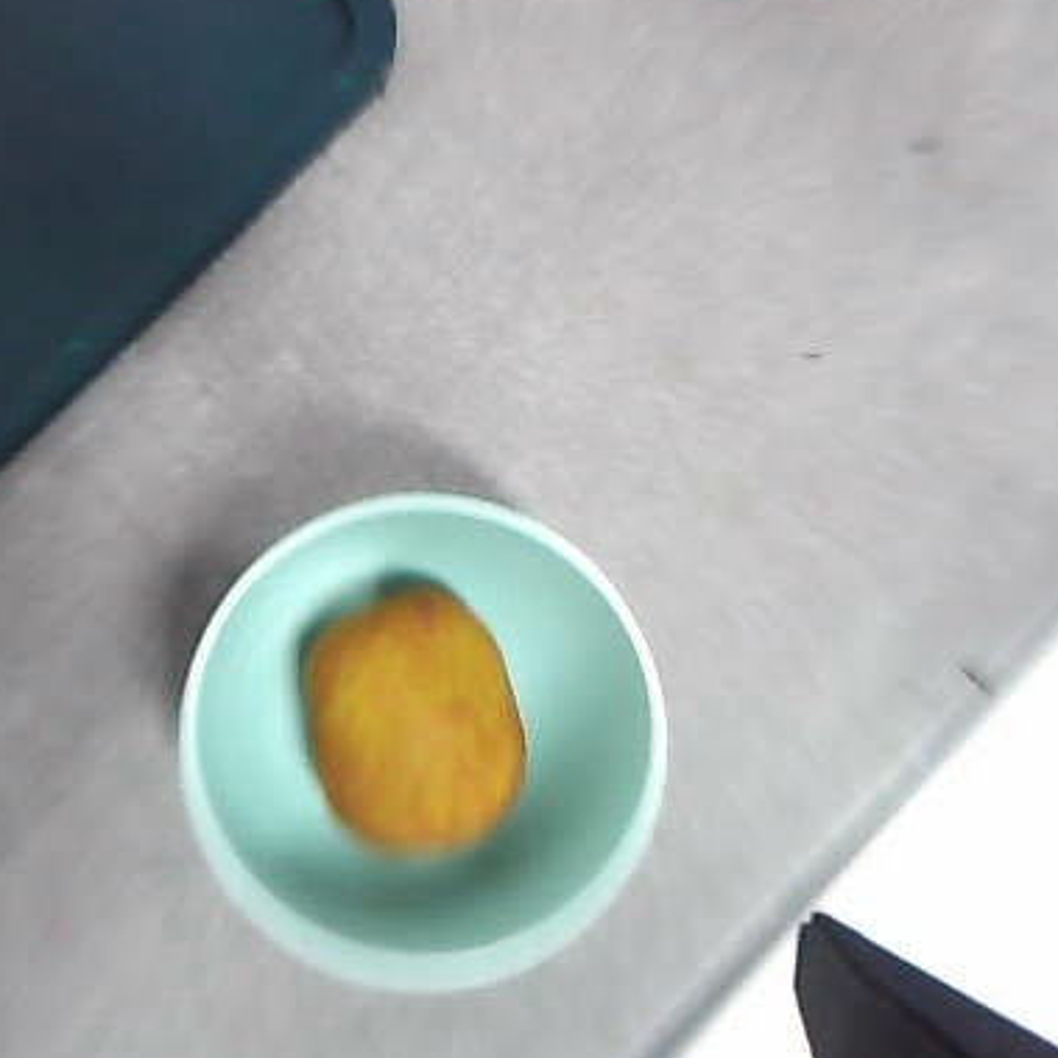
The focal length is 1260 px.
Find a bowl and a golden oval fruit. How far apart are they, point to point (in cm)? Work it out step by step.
Bowl: pixel (244, 822), depth ≈ 32.7 cm
Golden oval fruit: pixel (417, 718), depth ≈ 32.4 cm
Offset in the image plane ≈ 5.2 cm
Depth offset = 32.7 − 32.4 = 0.3 cm
Distance = √(offset in the image plane² + depth offset²) = √(5.2² + 0.3²) = 5.2 cm
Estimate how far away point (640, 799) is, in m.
0.314
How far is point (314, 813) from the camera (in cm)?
36.0
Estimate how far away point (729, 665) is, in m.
0.374
